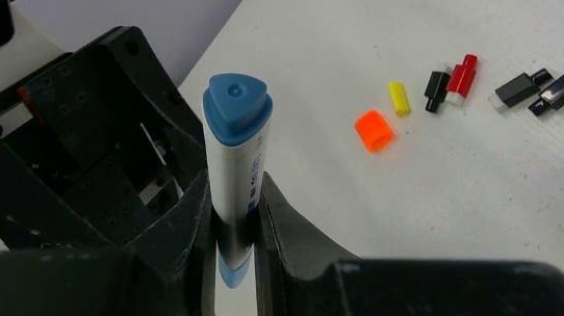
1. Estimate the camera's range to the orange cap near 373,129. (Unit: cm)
36.2 cm
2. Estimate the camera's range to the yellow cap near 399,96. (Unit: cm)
36.0 cm
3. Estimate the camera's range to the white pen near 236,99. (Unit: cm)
7.8 cm
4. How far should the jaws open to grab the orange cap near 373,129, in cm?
2.5 cm
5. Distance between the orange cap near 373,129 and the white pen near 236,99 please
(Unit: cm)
30.9 cm
